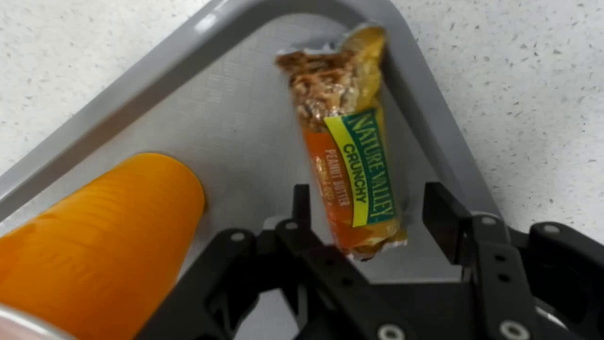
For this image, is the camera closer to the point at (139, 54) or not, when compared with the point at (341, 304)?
no
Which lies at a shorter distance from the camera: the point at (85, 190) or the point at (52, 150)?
the point at (85, 190)
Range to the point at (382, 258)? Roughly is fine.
approx. 23 centimetres
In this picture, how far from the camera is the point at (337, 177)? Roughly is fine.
approx. 17 centimetres
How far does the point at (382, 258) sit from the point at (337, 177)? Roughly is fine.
approx. 9 centimetres
